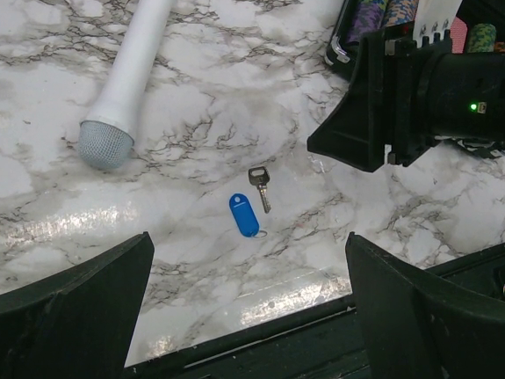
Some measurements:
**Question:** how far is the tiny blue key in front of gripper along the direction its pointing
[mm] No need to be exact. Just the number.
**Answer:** 145

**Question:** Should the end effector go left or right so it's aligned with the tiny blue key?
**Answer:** left

